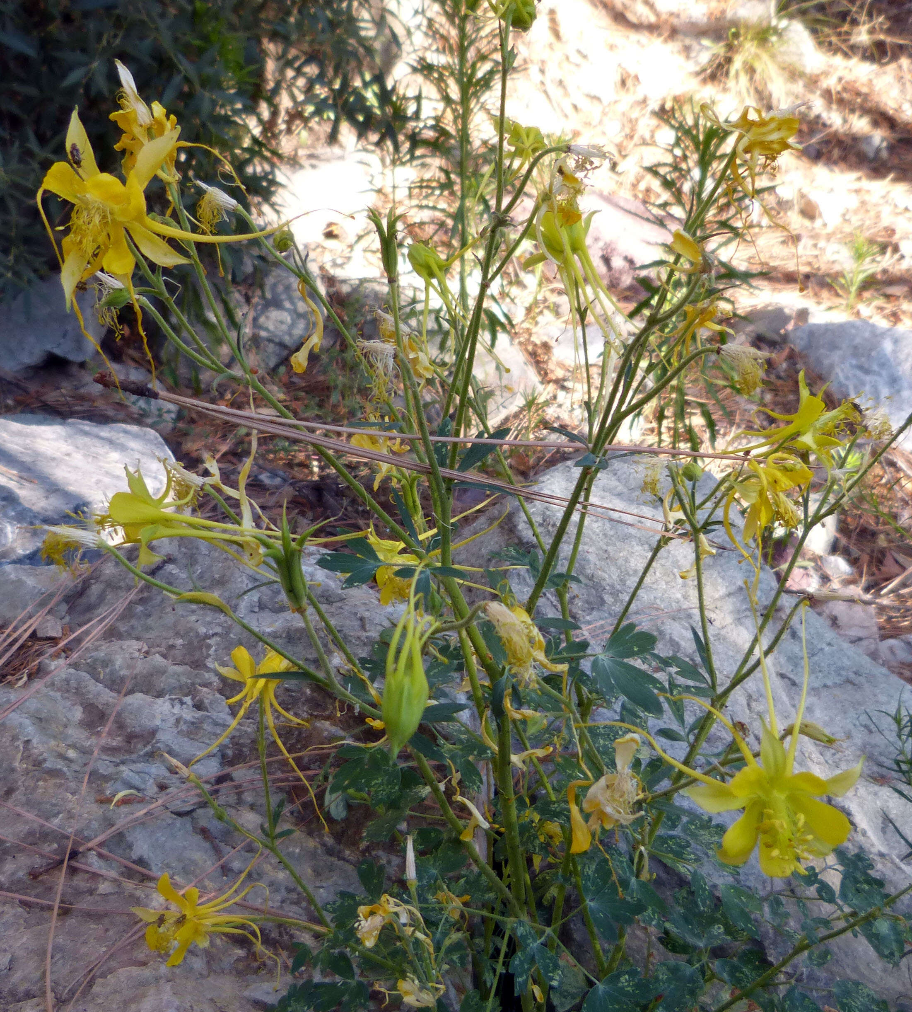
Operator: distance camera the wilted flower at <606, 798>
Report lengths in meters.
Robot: I'd estimate 0.343 m.
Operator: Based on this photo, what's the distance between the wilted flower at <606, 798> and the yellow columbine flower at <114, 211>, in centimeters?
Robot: Close to 26.4 cm.
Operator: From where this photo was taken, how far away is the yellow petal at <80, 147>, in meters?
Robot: I'd say 0.315 m.
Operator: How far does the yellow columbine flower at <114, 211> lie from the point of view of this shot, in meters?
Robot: Maybe 0.306 m.
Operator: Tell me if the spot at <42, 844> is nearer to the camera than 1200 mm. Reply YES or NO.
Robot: YES.
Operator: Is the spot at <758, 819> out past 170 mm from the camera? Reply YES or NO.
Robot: YES.
